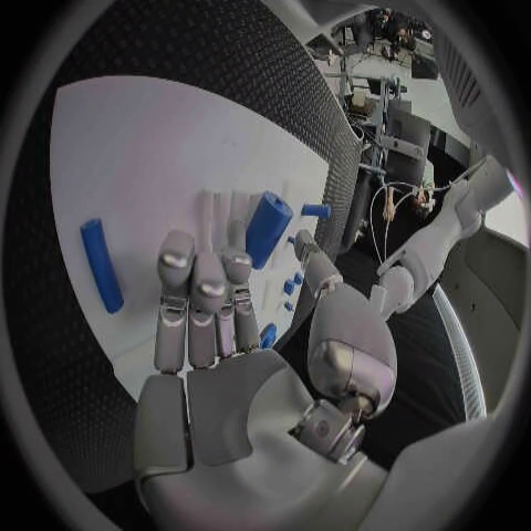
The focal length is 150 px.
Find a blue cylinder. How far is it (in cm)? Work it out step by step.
Position in the image: (269, 228)
Opposite edges: (249, 223), (279, 238)
Span in pixels = sqrt((279 - 249)^2 + (238 - 223)^2) = 34 px
Actual span: about 3.3 cm
Depth = focal length * actual span / span in pixels = 150 * 3.3 / 34 = 14.6 cm
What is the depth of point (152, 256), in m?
0.097
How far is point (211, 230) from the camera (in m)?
0.132
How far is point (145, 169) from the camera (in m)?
0.074
